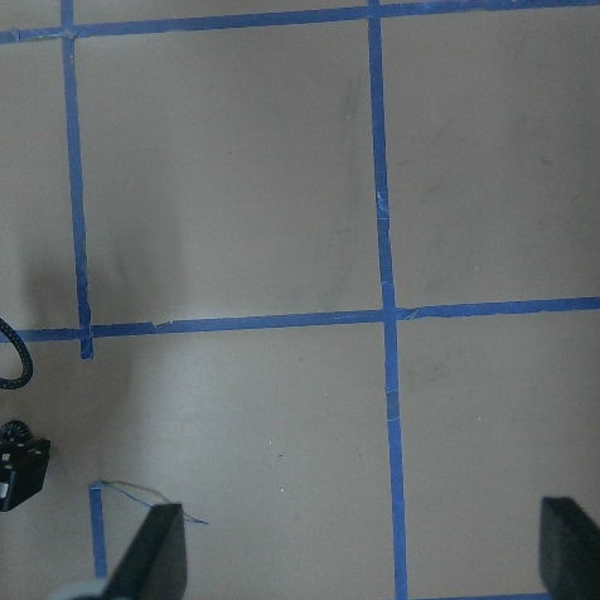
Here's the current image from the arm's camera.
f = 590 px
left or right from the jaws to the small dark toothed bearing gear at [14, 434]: Left.
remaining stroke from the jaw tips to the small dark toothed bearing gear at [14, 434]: 30.7 cm.
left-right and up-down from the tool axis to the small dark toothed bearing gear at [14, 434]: 25.7 cm to the left, 8.4 cm down.
